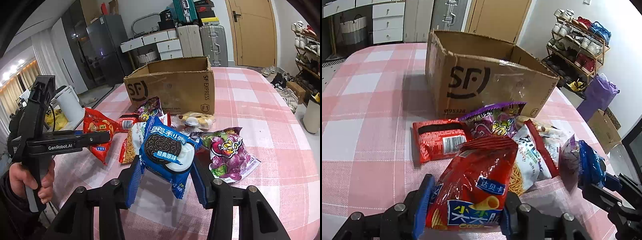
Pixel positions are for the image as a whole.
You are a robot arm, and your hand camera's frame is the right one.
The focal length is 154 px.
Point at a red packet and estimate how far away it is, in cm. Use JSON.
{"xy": [439, 139], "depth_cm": 19.1}
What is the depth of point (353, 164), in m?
0.17
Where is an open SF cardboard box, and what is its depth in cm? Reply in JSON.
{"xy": [487, 80], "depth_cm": 18.9}
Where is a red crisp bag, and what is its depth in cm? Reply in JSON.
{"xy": [479, 181], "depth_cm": 8.8}
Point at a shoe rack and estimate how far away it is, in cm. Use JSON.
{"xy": [578, 48], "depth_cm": 149.1}
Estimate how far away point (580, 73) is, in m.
1.66
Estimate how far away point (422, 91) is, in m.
0.28
